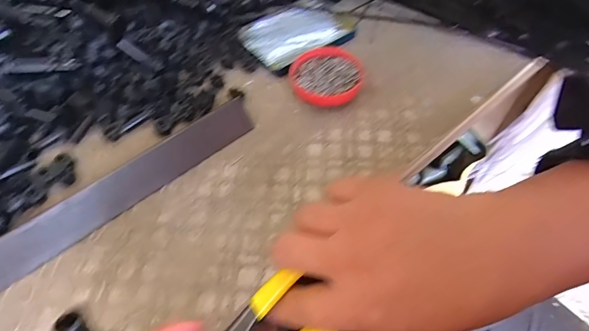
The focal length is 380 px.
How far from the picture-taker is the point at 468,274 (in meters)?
0.18

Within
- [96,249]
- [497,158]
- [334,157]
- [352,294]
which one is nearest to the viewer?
[352,294]

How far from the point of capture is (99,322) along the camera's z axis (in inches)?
11.27

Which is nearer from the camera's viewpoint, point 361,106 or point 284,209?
point 284,209

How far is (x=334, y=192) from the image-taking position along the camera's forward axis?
217 millimetres

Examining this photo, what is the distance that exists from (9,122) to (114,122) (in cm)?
9.9

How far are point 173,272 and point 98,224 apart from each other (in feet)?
0.28

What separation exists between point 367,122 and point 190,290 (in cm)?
23.8

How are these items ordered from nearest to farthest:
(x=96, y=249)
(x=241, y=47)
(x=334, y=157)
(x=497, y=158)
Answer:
(x=96, y=249)
(x=334, y=157)
(x=241, y=47)
(x=497, y=158)

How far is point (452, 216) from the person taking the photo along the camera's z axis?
194mm

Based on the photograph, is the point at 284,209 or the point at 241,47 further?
the point at 241,47

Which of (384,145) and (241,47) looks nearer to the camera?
(384,145)

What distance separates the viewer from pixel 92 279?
309mm

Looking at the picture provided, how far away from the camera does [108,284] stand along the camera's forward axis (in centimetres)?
30.7

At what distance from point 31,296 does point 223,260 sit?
15.4cm

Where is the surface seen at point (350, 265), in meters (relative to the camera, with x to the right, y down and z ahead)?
(0.027, 0.049, 0.184)

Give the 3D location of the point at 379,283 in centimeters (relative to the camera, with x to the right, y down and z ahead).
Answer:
(4.1, 5.6, 18.1)

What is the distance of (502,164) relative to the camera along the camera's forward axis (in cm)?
85.1

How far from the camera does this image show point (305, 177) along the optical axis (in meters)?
0.36

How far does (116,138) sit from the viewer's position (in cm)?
39.2

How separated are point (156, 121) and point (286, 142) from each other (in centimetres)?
13.8

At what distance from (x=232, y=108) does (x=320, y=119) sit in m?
0.09

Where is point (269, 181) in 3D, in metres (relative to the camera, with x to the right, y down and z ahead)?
(-0.024, 0.016, 0.359)
